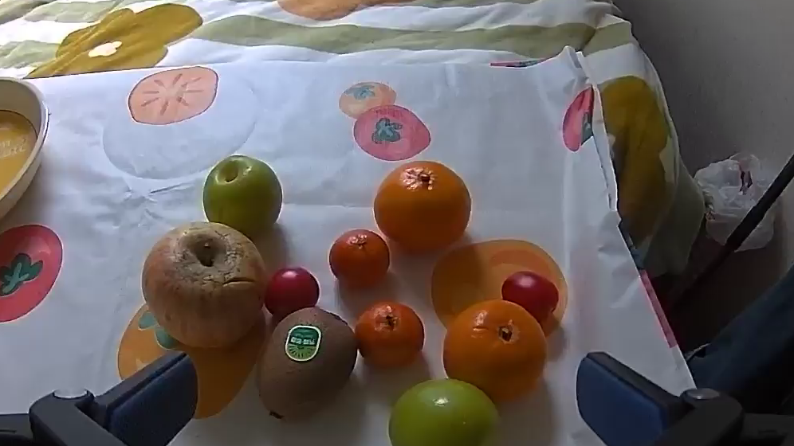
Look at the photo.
Input: Would a person carrying the green apple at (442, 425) over to the kiwi have to move it toward the right or the left side of the photo?
[A] right
[B] left
Output: [B]
Input: Does the kiwi measure under 0.03 meters across?
[A] No
[B] Yes
Output: [A]
Input: To place the kiwi at the green apple, would a person move it down or up in the picture?
[A] down
[B] up
Output: [A]
